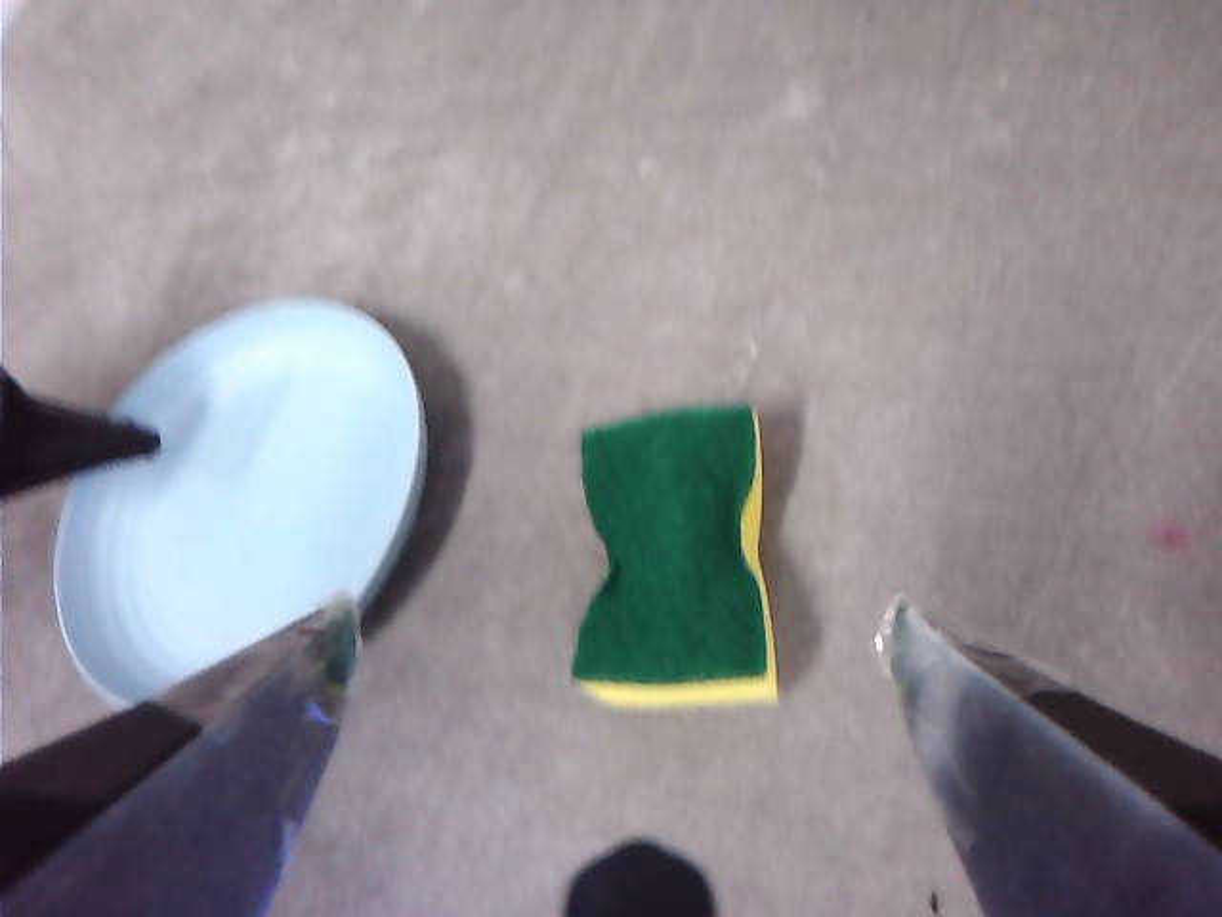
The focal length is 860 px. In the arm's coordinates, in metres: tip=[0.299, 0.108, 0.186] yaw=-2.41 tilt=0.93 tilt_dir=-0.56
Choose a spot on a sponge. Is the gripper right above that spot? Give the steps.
Sponge: pixel (676, 629)
Going straight down, the gripper lands at: (805, 788)
Gap right in the image ≈ -0.031 m
Gap up in the image ≈ 0.044 m
Image right, in the arm's axes = (cos(yaw), sin(yaw)) = (cos(-2.41), sin(-2.41)) = (-0.744, -0.668)
Image up, in the arm's axes = (-sin(yaw), cos(yaw)) = (0.668, -0.744)
Move = gap right × image right + gap up × image up = -0.031 × (-0.744, -0.668) + 0.044 × (0.668, -0.744) = (0.052, -0.012) m
Goal = tip + move = (0.299, 0.108) + (0.052, -0.012) = (0.351, 0.096) m
Distance to move = √(0.052² + (-0.012)²) = 0.053 m
Lined up (within 0.02 m)? 0.053 ≥ 0.02, so no
